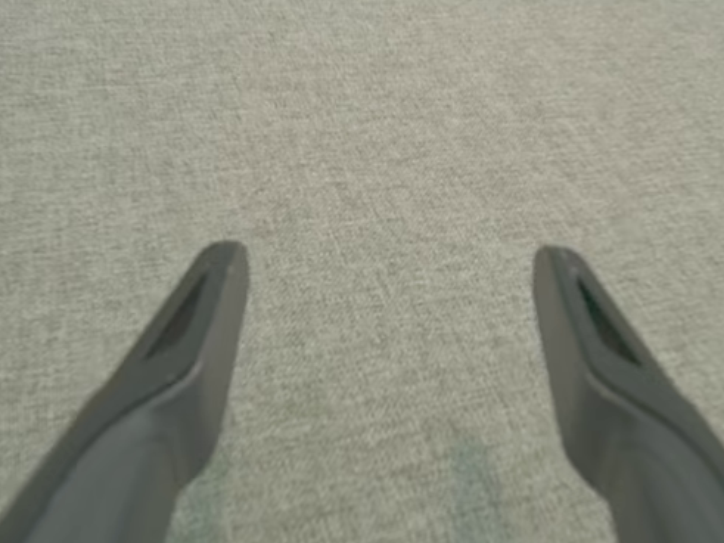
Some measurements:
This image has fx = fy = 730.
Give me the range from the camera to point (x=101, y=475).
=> 7.0 cm
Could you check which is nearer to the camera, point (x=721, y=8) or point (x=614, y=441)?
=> point (x=614, y=441)
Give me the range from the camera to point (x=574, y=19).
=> 24.9 cm
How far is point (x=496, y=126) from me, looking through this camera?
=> 19.5 cm
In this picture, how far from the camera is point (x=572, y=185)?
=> 18.3 cm
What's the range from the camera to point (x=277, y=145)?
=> 17.5 cm
